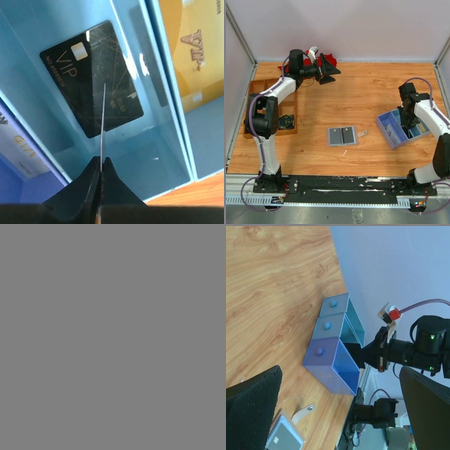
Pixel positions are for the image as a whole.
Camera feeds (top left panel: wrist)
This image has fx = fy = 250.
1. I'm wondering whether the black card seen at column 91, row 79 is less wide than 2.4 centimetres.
no
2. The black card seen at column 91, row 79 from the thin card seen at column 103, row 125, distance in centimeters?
around 4.3 centimetres
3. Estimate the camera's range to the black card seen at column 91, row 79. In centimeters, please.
around 18.7 centimetres
